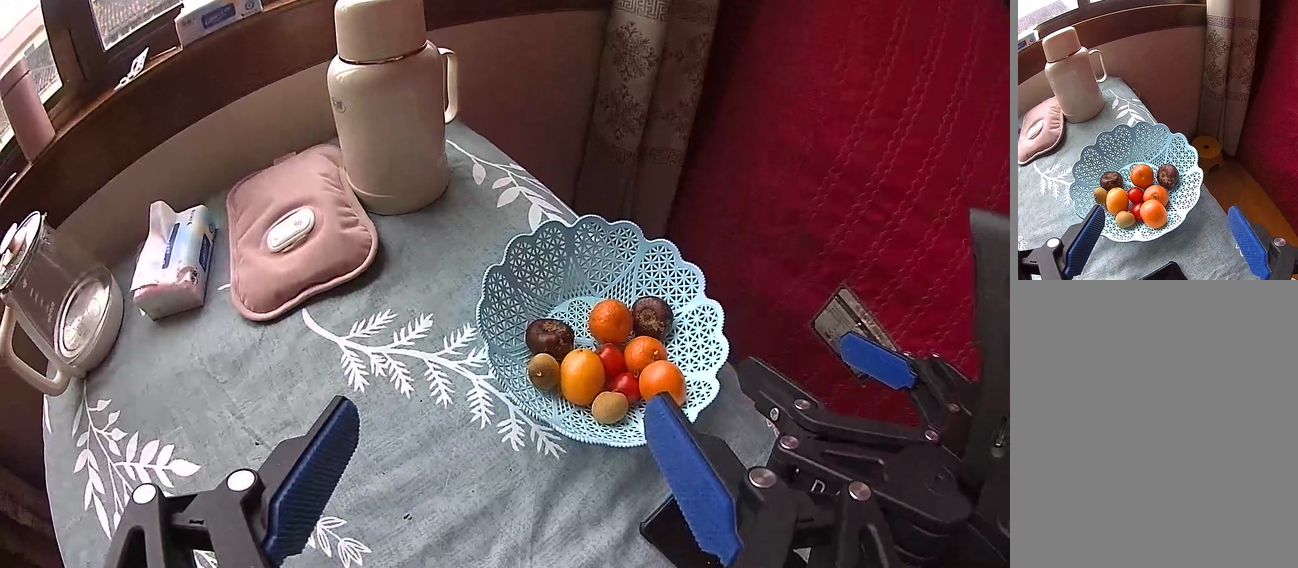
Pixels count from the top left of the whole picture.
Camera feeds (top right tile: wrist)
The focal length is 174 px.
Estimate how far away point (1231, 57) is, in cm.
65.9
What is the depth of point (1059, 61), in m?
0.281
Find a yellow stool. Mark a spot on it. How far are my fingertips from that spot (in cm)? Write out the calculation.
Where the fingertips would meet: pixel (1165, 208), depth ≈ 12.9 cm
Yellow stool: pixel (1207, 152), depth ≈ 105.9 cm
Ahead = object depth - fingertip depth = 105.9 - 12.9 = 93.0 cm
Right of the fingertips ≈ 26.8 cm
Down from the fingertips ≈ -9.1 cm
Distance = √(ahead² + right² + down²) = √(93.0² + 26.8² + (-9.1)²) = 97.2 cm
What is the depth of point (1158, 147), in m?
0.327
